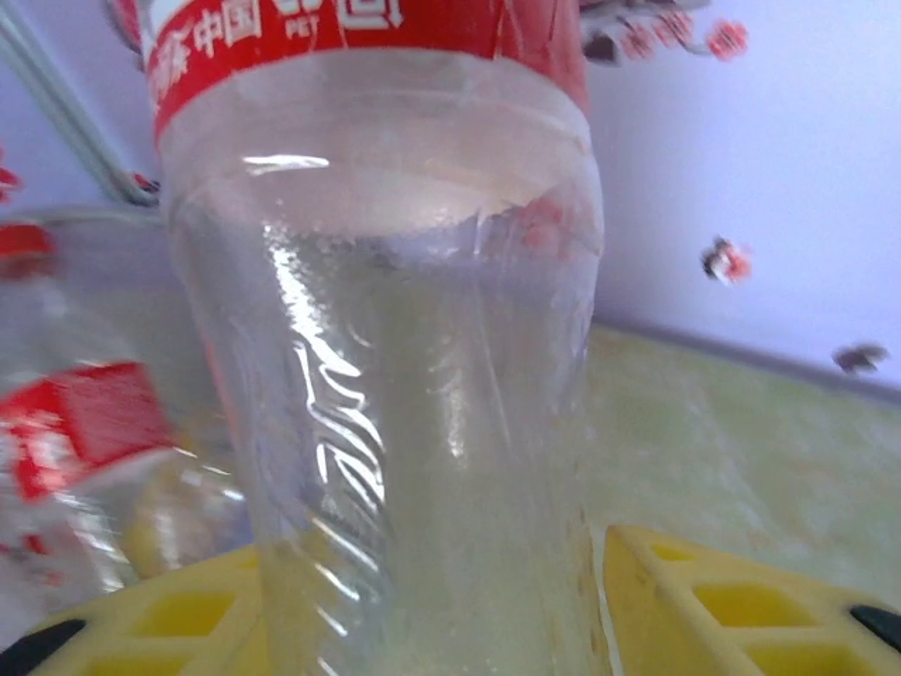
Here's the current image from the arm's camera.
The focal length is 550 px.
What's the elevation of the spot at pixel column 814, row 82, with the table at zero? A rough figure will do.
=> It's 25 centimeters up.
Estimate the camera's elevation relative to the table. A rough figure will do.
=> It's 44 centimeters up.
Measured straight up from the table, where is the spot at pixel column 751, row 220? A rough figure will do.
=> It's 14 centimeters up.
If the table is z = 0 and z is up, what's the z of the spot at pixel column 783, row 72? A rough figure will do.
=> It's 25 centimeters up.
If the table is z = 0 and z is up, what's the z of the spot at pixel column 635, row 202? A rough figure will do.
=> Its height is 14 centimeters.
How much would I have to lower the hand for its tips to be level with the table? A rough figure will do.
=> I'd estimate 35 centimeters.
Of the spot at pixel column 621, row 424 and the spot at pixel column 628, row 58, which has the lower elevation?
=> It's the spot at pixel column 621, row 424.
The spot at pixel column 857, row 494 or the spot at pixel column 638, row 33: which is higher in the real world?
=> It's the spot at pixel column 638, row 33.
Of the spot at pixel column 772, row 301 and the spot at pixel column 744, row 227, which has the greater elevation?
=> The spot at pixel column 744, row 227 is higher.
